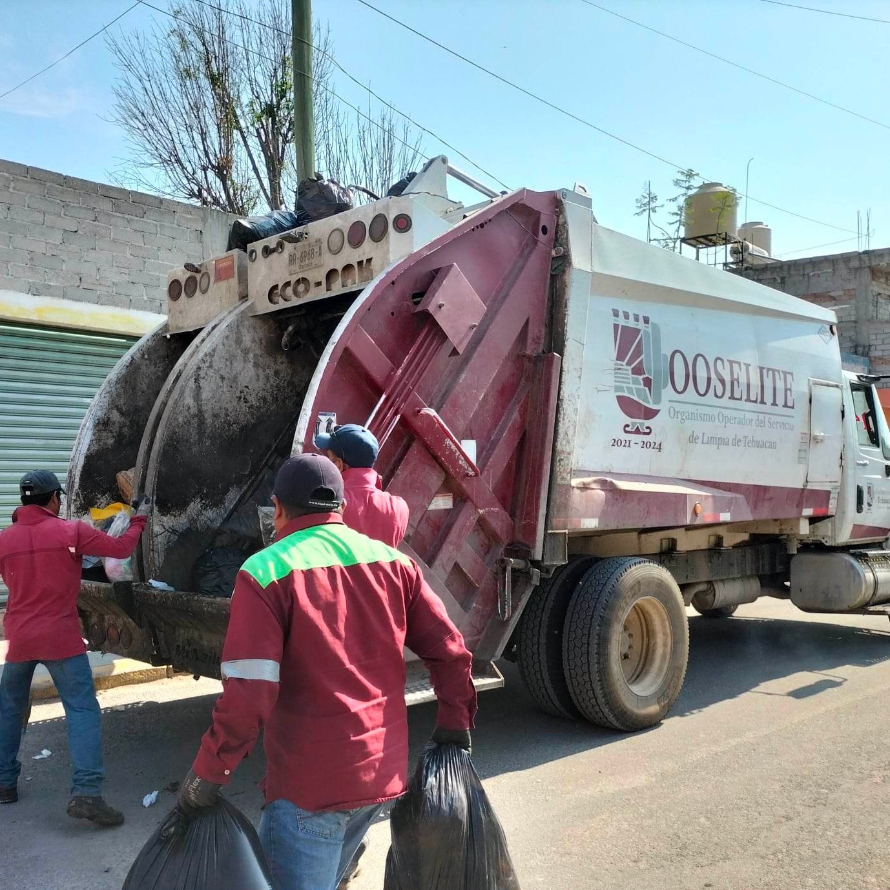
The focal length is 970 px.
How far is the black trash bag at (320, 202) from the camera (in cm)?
544.5
